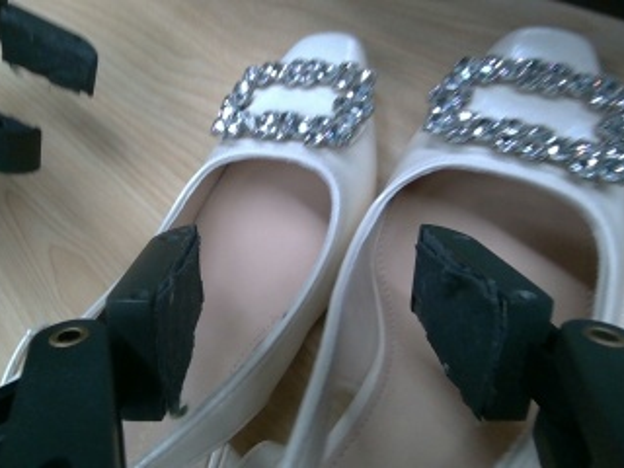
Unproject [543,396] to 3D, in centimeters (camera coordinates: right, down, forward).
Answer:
(3.8, 2.7, 7.3)

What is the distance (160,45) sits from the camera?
0.779 ft

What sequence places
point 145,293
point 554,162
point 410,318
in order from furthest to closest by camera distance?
point 410,318 → point 554,162 → point 145,293

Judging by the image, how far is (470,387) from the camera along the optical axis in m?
0.083

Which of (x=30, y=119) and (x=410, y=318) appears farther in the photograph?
(x=30, y=119)

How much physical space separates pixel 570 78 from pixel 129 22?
23.9 cm

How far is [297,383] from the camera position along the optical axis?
0.532 ft

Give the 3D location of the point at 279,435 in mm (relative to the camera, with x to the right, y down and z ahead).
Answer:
(-12, 76, 159)

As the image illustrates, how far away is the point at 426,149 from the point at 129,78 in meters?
0.187

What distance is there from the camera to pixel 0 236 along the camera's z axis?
228 mm

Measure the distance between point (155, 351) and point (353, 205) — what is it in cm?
9.0

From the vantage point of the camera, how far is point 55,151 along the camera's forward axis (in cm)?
23.6

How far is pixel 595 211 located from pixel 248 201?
12.7cm

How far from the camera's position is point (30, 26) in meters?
0.164

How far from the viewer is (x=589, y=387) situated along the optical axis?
0.201 ft

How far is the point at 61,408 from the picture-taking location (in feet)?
0.158

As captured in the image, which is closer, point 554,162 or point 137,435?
point 554,162

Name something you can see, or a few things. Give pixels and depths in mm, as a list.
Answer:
- sparkling buckle (297, 104): 147 mm
